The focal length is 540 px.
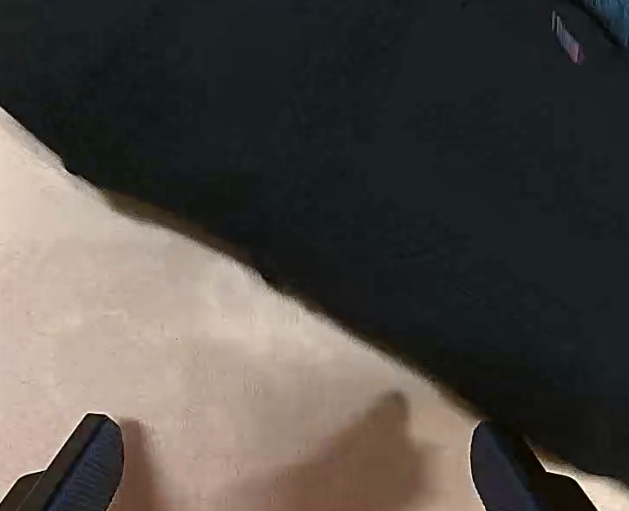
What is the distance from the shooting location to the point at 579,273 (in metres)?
0.167

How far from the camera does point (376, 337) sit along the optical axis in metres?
0.158

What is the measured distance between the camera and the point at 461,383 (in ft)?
0.534

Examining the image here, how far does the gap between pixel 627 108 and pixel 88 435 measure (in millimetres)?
221

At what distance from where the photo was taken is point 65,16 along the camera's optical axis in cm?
12.9

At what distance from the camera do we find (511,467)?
8.9 centimetres

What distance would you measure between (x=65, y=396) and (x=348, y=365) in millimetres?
81

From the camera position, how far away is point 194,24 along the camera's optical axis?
139 millimetres

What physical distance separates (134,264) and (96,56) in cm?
5.8

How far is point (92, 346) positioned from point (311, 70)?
0.098 m

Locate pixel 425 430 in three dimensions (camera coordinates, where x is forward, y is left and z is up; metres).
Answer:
(0.160, -0.035, -0.055)

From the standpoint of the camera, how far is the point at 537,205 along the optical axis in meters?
0.165

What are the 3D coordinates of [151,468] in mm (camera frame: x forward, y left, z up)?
(134, 45, -58)

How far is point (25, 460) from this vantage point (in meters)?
0.125

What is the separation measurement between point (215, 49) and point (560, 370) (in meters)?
0.147

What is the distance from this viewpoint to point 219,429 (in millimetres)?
141

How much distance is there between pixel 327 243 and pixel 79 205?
7.0 cm

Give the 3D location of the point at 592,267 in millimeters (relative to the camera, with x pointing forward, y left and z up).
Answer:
(168, -96, -4)
